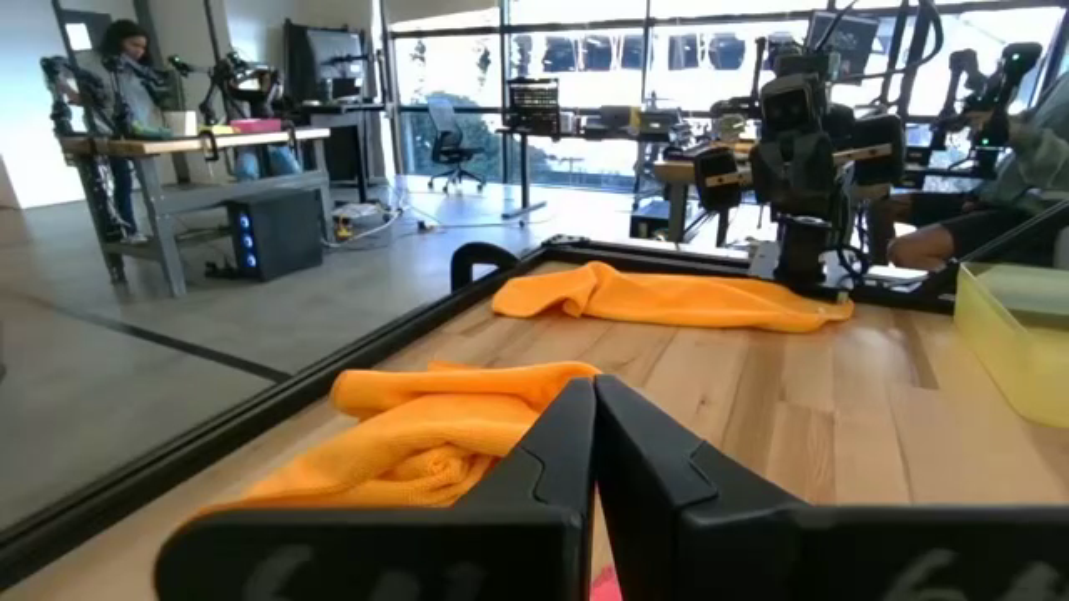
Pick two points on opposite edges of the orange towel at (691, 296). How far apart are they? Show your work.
Actual size ≈ 42.4 cm
Endpoints: (505, 286), (852, 306)
Size in the image = √((852 - 505)² + (306 - 286)²) = 348 px
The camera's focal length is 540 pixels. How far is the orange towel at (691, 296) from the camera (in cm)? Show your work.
Depth = focal length × actual size / size in the image = 540 × 42.4 / 348 = 65.8 cm
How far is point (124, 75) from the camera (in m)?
2.642
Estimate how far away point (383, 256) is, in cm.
376.3
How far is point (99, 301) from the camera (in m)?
2.988
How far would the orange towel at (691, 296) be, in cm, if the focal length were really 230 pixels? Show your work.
Depth = focal length × actual size / size in the image = 230 × 42.4 / 348 = 28.0 cm
